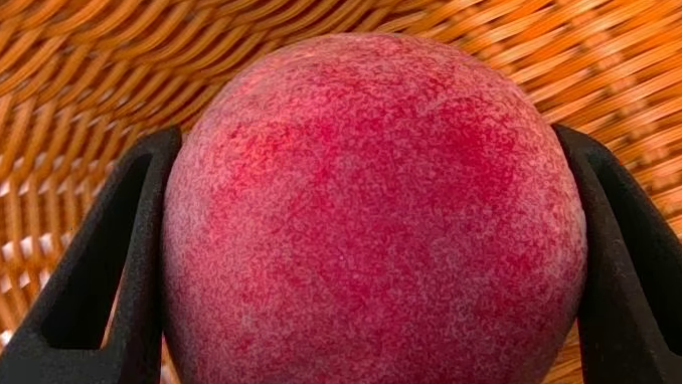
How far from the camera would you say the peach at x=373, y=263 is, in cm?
8.1
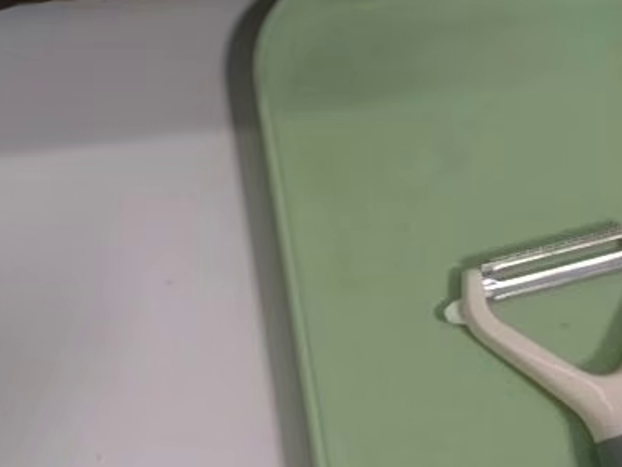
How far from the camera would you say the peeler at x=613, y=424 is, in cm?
29.2
